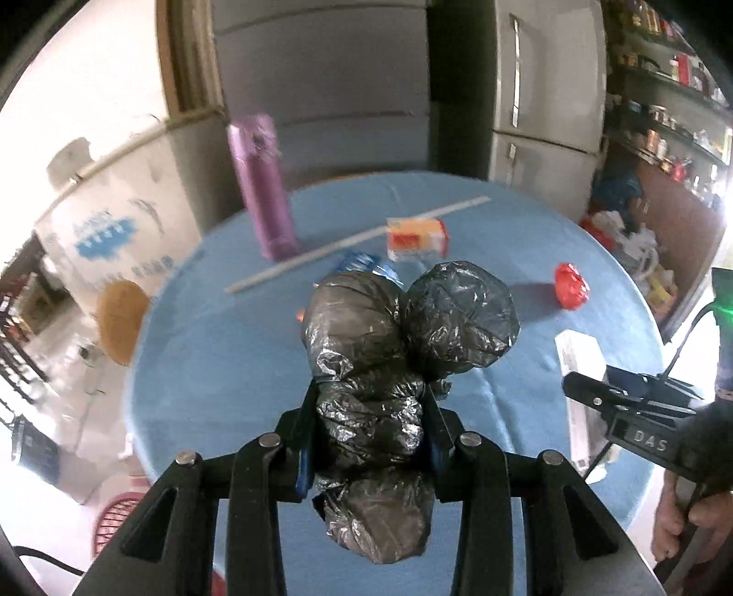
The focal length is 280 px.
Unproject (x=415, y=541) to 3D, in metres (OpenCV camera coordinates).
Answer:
(0.016, 0.072, 0.067)

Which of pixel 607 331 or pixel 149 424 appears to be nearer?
pixel 149 424

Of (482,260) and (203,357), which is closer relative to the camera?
(203,357)

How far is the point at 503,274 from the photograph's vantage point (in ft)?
1.242

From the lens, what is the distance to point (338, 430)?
8.7 cm

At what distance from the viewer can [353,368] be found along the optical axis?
3.56 inches

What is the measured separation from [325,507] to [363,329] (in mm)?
66

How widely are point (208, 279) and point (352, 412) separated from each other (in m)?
0.422

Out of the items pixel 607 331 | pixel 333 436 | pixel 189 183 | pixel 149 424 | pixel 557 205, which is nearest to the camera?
pixel 333 436

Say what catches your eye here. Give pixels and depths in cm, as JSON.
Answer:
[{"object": "crumpled black plastic bag", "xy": [390, 349], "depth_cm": 9.5}, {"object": "blue round table", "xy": [205, 367], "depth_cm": 29.0}]

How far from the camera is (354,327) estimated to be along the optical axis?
0.094 metres

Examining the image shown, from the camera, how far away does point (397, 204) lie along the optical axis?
0.549 meters

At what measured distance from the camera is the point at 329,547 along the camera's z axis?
0.541ft

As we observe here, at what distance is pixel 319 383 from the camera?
0.098m

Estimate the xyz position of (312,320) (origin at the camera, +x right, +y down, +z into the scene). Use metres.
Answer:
(-0.019, 0.002, 0.099)

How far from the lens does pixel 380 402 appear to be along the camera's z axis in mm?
89

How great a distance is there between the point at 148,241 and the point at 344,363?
3.892 ft

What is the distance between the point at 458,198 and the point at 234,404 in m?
0.583
